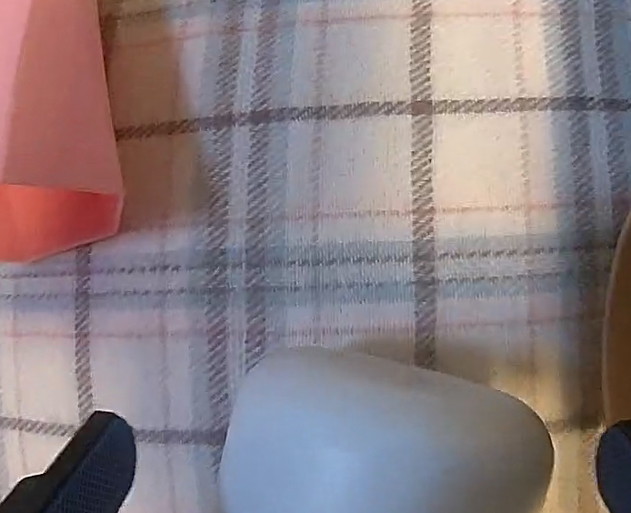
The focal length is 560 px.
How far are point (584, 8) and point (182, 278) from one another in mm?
149

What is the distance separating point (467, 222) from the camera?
0.493 ft

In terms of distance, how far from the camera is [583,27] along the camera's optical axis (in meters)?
0.149

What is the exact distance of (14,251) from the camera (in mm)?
159

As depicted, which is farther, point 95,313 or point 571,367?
point 95,313

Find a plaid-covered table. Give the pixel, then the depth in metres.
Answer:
(368,30), 0.159 metres

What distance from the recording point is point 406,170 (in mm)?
154

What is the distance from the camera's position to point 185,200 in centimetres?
16.3

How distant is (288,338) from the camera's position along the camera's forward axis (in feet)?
0.509

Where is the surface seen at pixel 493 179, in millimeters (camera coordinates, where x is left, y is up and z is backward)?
(-49, 22, -150)

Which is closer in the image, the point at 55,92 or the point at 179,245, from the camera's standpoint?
the point at 55,92

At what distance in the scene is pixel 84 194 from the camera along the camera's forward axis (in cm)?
15.9

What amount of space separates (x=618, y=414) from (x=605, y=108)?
0.089 m

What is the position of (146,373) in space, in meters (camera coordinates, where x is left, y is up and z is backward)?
(0.051, -0.035, -0.160)

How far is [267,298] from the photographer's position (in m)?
0.157

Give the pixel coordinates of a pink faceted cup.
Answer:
(4, 101)

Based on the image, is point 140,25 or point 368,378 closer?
point 368,378

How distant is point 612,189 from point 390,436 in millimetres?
104

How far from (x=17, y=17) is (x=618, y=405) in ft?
0.618
